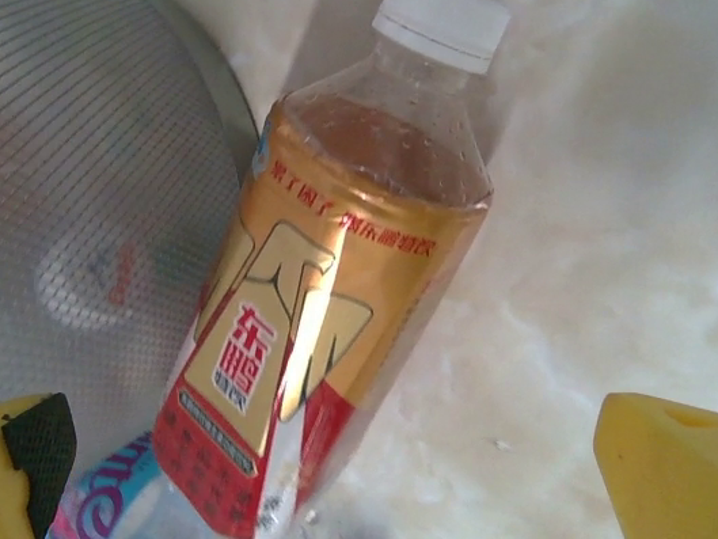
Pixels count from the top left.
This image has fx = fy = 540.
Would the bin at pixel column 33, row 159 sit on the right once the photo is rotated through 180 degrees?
Yes
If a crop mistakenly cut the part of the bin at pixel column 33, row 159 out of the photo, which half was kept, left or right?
Right
